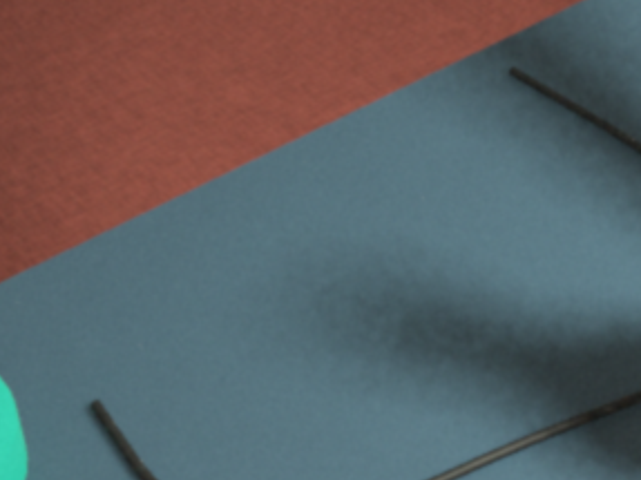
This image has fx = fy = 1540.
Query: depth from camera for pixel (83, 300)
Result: 681 mm
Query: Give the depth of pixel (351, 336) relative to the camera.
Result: 658 mm
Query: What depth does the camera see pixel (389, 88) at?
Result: 1954 mm
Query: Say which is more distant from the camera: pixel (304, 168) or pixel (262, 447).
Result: Pixel (304, 168)
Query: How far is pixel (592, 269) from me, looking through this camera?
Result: 683 mm
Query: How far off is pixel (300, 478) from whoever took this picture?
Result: 600 mm
